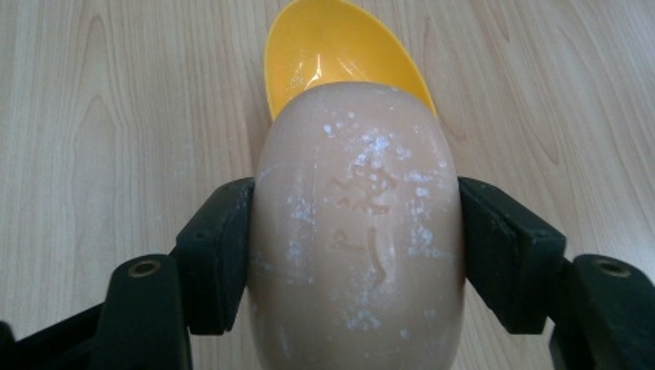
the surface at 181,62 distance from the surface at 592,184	28.2 centimetres
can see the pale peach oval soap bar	yes
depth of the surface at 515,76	24.0 centimetres
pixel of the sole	no sole in view
